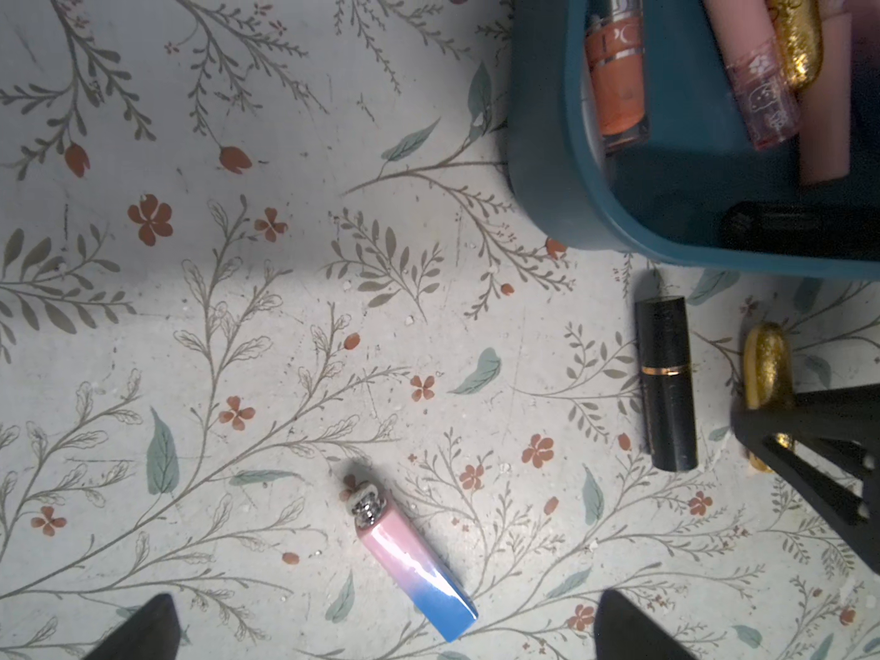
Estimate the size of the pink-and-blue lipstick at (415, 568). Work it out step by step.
Actual size: about 8.1 cm
Edges: (355, 492), (464, 631)
Size in pixels = sqrt((464 - 355)^2 + (631 - 492)^2) = 177 px
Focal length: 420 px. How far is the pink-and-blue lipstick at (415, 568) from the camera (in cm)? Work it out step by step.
Depth = focal length * actual size / size in pixels = 420 * 8.1 / 177 = 19.2 cm
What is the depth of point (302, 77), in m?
0.167
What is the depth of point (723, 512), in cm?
23.5
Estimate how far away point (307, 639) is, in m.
0.205
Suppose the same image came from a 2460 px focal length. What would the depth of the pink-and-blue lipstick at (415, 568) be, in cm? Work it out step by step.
Depth = focal length * actual size / size in pixels = 2460 * 8.1 / 177 = 112.6 cm
